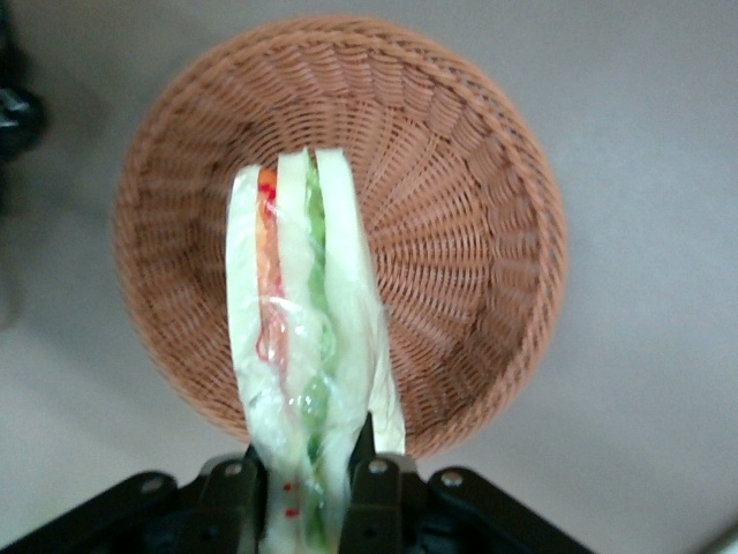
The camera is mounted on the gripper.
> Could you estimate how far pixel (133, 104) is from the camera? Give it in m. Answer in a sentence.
Pixel (133, 104) lies at roughly 0.327 meters from the camera.
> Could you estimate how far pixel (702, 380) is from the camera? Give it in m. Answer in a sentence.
Pixel (702, 380) lies at roughly 0.326 meters from the camera.
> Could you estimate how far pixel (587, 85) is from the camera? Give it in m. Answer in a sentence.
Pixel (587, 85) lies at roughly 0.283 meters from the camera.
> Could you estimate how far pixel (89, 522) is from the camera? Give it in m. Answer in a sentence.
Pixel (89, 522) lies at roughly 0.094 meters from the camera.
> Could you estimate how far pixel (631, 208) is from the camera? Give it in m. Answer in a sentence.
Pixel (631, 208) lies at roughly 0.300 meters from the camera.
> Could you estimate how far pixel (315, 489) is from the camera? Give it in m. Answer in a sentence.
Pixel (315, 489) lies at roughly 0.123 meters from the camera.
